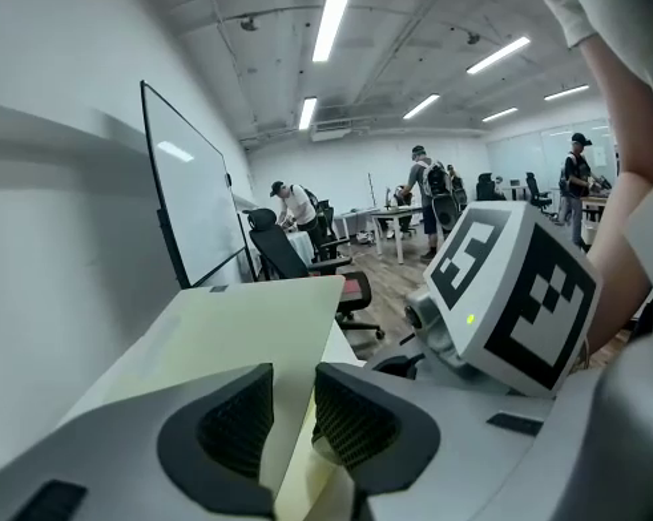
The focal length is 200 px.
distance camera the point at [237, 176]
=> The camera is 9.6 feet from the point at [237, 176].
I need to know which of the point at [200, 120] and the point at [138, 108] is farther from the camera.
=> I'd go with the point at [200, 120].
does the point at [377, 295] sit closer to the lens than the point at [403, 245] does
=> yes
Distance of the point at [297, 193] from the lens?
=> About 8.8 feet from the camera.
